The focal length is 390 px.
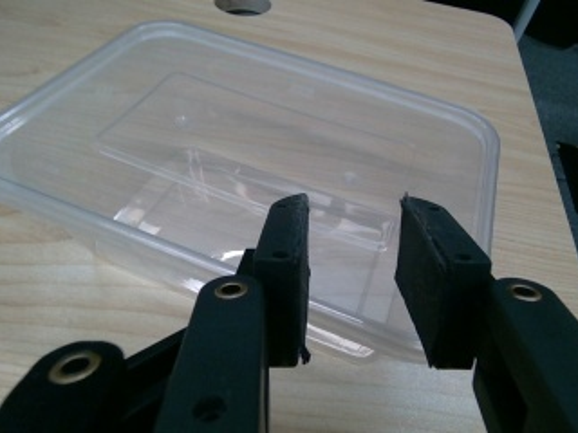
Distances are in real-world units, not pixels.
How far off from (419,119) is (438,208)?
0.589ft

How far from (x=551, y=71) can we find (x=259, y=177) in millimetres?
1896

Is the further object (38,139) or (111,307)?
(38,139)

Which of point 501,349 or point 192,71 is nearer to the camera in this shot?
point 501,349

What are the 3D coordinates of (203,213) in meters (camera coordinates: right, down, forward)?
(-0.043, -0.001, 0.204)

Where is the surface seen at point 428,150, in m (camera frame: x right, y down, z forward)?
(0.088, -0.041, 0.239)

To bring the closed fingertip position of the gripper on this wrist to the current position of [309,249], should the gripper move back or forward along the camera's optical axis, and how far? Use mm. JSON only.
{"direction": "forward", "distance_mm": 82}

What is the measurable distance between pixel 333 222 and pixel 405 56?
0.188 m

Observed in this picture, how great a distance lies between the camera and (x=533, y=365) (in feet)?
0.171

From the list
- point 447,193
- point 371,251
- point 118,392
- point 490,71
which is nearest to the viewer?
point 118,392

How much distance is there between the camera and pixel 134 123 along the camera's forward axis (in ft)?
0.788

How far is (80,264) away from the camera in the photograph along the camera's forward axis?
0.182m

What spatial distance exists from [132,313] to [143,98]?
5.73 inches

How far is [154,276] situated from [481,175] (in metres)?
0.184

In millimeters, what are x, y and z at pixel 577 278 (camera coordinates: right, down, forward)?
(150, 33, 192)

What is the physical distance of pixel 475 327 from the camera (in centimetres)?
7.4

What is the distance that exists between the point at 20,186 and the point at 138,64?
12.5 centimetres

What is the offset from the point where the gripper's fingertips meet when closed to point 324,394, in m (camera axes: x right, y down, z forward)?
(-0.005, 0.063, 0.041)

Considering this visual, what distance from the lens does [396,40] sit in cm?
33.0

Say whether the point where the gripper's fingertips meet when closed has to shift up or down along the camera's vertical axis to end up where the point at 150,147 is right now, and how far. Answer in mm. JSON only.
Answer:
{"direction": "up", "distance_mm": 46}

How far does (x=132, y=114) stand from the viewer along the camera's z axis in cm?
24.5

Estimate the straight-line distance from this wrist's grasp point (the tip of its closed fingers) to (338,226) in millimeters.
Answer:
92

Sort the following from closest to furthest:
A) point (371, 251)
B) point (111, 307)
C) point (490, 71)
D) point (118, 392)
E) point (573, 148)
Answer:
point (118, 392) → point (111, 307) → point (371, 251) → point (490, 71) → point (573, 148)

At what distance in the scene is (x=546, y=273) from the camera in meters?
0.193

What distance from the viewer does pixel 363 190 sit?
219 mm

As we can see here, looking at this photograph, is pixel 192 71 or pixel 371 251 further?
pixel 192 71

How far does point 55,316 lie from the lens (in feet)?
0.549
